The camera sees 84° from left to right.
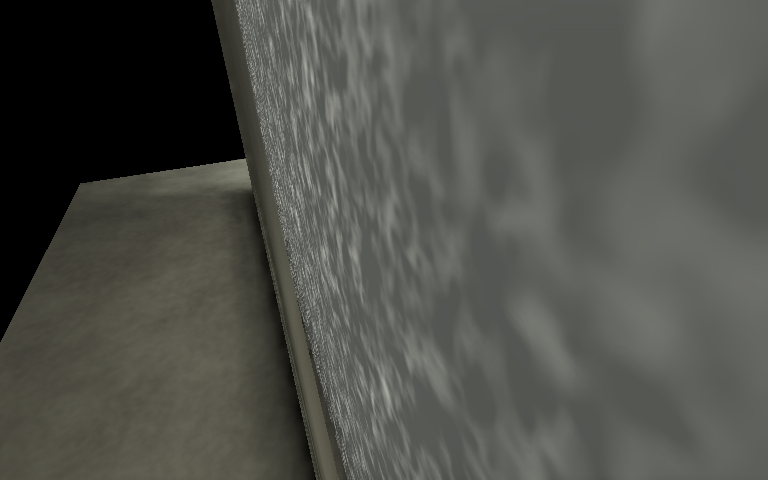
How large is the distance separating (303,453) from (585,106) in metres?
1.780

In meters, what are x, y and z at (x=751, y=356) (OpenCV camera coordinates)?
(0.092, 0.029, 0.107)

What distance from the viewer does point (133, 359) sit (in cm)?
203.8

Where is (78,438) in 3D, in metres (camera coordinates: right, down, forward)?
(-1.229, 0.798, 1.714)

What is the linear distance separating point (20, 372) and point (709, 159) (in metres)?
2.664

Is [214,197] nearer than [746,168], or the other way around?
[746,168]

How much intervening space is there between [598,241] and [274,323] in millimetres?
2209

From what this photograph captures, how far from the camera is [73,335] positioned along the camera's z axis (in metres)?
2.172

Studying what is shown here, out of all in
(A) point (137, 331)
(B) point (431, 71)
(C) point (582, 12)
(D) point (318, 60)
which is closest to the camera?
(C) point (582, 12)

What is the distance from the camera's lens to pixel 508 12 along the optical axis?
0.167 metres

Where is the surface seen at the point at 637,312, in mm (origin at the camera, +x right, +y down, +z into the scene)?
(82, 23, 138)

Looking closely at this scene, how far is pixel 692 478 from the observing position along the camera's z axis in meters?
0.131

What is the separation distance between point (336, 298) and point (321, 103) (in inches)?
15.33

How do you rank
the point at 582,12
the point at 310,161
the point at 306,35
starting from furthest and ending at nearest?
the point at 310,161 > the point at 306,35 > the point at 582,12

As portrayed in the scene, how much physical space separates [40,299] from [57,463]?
1152 mm

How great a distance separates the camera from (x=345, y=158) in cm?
49.4

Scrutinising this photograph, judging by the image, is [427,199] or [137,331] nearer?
[427,199]

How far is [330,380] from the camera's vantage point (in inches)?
53.50

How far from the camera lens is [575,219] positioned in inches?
6.13

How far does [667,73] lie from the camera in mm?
112

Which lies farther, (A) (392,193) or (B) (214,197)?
(B) (214,197)

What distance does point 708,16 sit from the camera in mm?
100

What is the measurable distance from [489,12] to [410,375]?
1.093 feet
